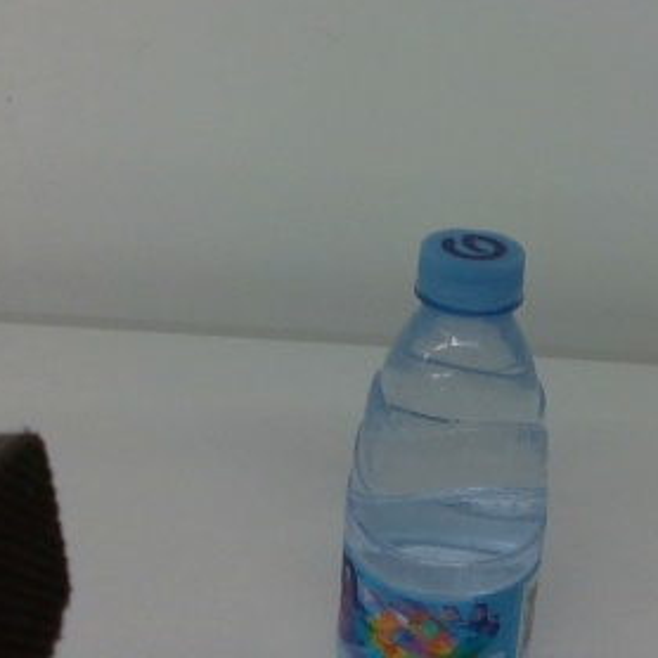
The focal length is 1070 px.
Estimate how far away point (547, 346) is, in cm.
67.8
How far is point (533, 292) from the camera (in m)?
0.665
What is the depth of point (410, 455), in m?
0.349
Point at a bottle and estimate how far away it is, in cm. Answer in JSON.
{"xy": [448, 465], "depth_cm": 34.9}
